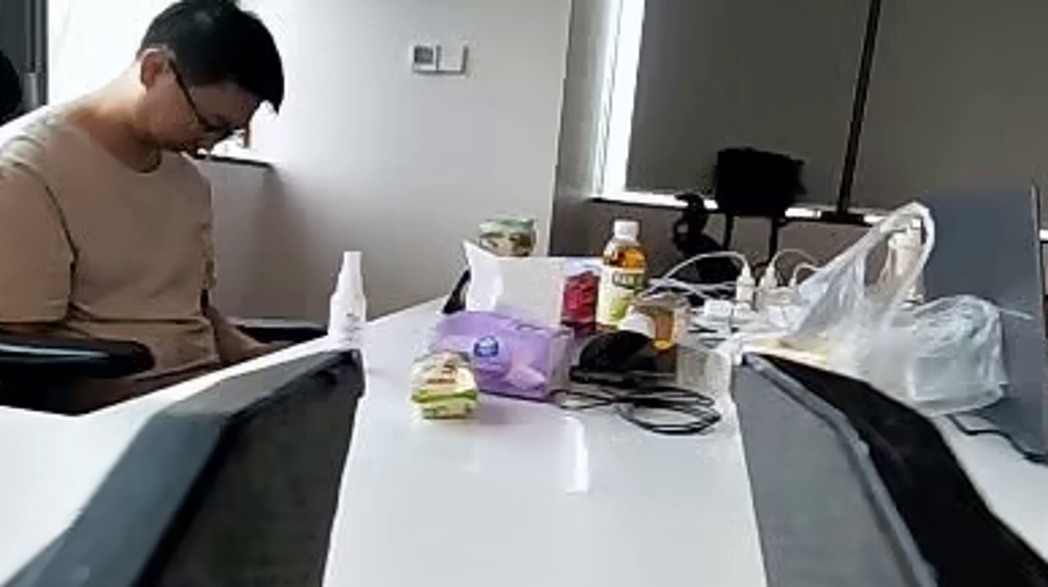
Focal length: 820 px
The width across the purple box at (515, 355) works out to 7.1cm.
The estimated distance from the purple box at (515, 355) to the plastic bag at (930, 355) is 41.7cm.
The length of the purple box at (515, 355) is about 13.1cm.
